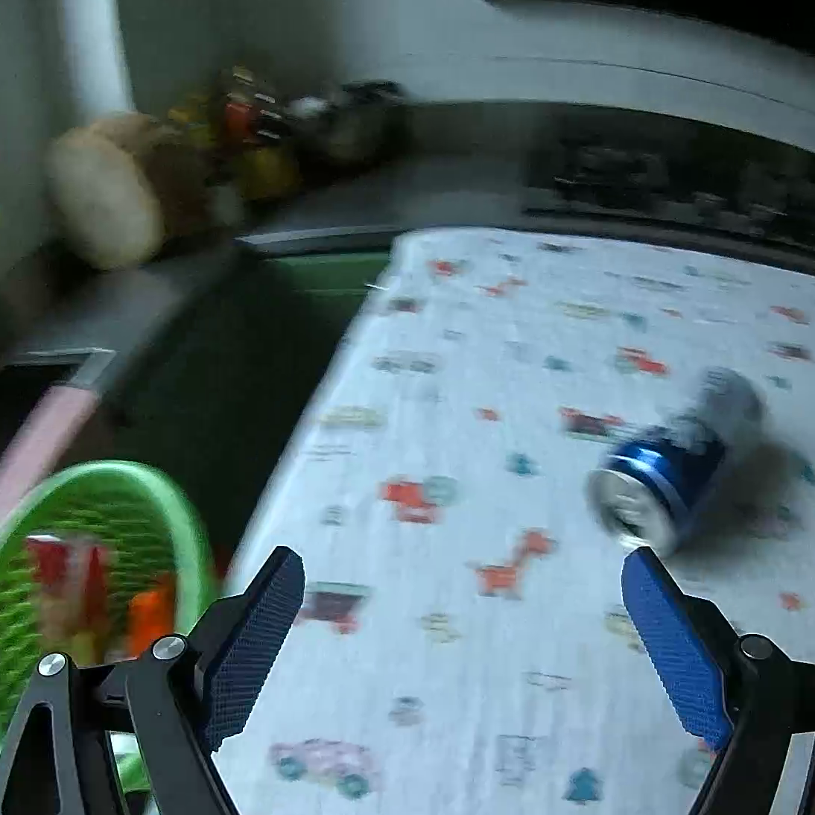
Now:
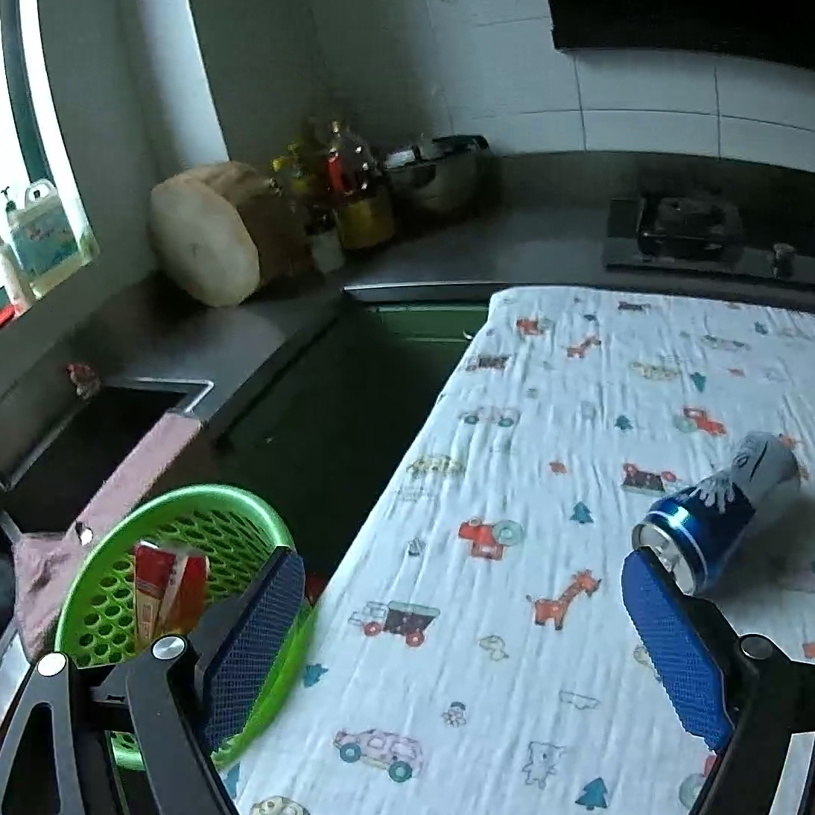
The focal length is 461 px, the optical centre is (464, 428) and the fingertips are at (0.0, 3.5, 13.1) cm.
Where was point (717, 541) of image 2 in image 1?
[690, 485]
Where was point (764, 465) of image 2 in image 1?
[730, 403]
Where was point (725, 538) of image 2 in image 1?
[696, 482]
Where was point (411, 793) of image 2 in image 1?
[372, 809]
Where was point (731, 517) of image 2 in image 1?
[707, 458]
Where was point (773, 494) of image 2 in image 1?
[740, 435]
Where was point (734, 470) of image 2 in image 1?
[703, 408]
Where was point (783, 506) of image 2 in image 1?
[747, 448]
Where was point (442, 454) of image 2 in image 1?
[354, 406]
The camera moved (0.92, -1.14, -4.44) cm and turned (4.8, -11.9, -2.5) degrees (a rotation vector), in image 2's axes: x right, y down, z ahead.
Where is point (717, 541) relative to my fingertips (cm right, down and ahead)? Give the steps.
In image 1: (690, 485)
Lens distortion: too large to triangulate
Depth ≈ 21.0 cm
Right of the camera ≈ 13.2 cm
Down from the camera ≈ 5.9 cm
From the fingertips = (right, down, depth) - fingertips = (13.2, 5.9, 21.0) - (0.0, 3.5, 13.1) = (13.2, 2.4, 7.9) cm
Between the fingers? no
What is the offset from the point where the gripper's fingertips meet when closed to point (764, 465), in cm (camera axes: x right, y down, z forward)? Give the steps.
In image 1: (730, 403)
Lens distortion: too large to triangulate
Depth ≈ 22.4 cm
Right of the camera ≈ 17.3 cm
Down from the camera ≈ 2.1 cm
From the fingertips = (right, down, depth) - fingertips = (17.3, 2.1, 22.4) - (0.0, 3.5, 13.1) = (17.3, -1.4, 9.3) cm
Between the fingers? no
